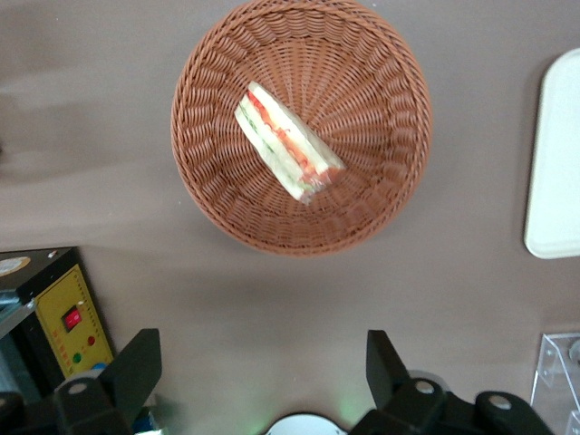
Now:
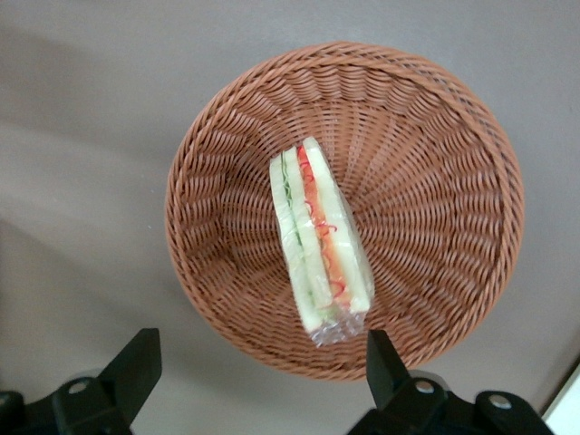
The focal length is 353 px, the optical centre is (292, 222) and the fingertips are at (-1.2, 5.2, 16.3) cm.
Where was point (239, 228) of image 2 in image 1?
[239, 172]
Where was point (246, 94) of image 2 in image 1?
[195, 73]
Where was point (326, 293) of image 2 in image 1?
[298, 170]
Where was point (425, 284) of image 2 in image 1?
[386, 149]
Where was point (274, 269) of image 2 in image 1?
[275, 190]
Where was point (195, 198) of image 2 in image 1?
[198, 162]
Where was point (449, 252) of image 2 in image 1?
[390, 118]
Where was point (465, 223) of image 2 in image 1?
[389, 91]
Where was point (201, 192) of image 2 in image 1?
[200, 157]
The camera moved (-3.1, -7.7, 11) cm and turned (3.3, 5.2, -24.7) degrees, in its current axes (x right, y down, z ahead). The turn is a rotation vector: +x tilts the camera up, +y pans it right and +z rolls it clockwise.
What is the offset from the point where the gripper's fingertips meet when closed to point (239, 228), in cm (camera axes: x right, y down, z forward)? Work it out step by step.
Same point in image 1: (239, 172)
Lens distortion: small
Without the rotation = (239, 172) rotated by (-3.3, -5.2, 24.7) degrees = (229, 167)
Shift in y = 167 - 228 = -61 px
Pixels from centre = 167 - 222 = -55 px
Depth = (focal length * move down - pixels from centre * move ahead) / shift = (353 * (-7.7) - (-55) * 11) / (-61) = (-2718.1 - (-605)) / (-61) = -2113.1 / (-61) = 34.6 cm
Right of the camera = (x - centre x) * depth / focal length = (239 - 292) * 34.6 / 353 = -5.2 cm
Down from the camera = (y - centre y) * depth / focal length = (228 - 222) * 34.6 / 353 = 0.6 cm
Offset = (right, down, depth) - fingertips = (-5.2, 0.6, 34.6) - (-1.2, 5.2, 16.3) = (-4.0, -4.6, 18.3) cm
Between the fingers? no
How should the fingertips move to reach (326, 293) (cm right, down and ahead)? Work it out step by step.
Same point in image 1: (298, 170)
Lens distortion: small
Without the rotation = (298, 170) rotated by (-3.3, -5.2, 24.7) degrees = (284, 190)
Shift in y = 190 - 293 = -103 px
Pixels from centre = 190 - 222 = -32 px
Depth = (focal length * move down - pixels from centre * move ahead) / shift = (353 * (-7.7) - (-32) * 11) / (-103) = (-2718.1 - (-352)) / (-103) = -2366.1 / (-103) = 23.0 cm
Right of the camera = (x - centre x) * depth / focal length = (326 - 292) * 23.0 / 353 = 2.2 cm
Down from the camera = (y - centre y) * depth / focal length = (293 - 222) * 23.0 / 353 = 4.6 cm
Offset = (right, down, depth) - fingertips = (2.2, 4.6, 23.0) - (-1.2, 5.2, 16.3) = (3.4, -0.6, 6.7) cm
Between the fingers? no
